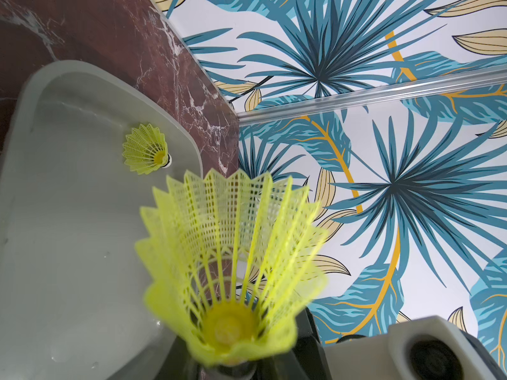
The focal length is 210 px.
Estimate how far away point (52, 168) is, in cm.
21.4
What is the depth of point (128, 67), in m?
0.31
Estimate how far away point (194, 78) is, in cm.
48.0
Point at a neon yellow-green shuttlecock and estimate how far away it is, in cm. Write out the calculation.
Pixel: (145, 147)
Opposite edges: (122, 154), (166, 143)
Span in the image = sqrt((166 - 122)^2 + (154 - 143)^2) = 45 px
Real span ≈ 6.1 cm
Distance = focal length * real span / span in the image = 210 * 6.1 / 45 = 28.5 cm
